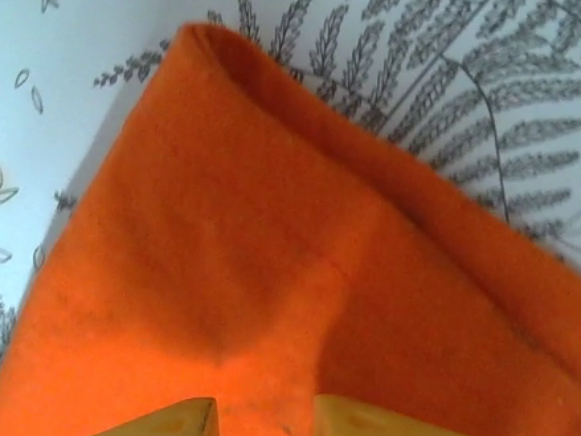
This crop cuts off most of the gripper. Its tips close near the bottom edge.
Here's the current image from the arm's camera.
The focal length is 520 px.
(1) depth from camera for the orange cloth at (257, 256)
No need to be exact. Spell it out.
Solution: nine centimetres
(2) In the camera on the hand, the orange cloth is how much up or down from the gripper center line? No need to be exact. Spell it out.
Solution: three centimetres up
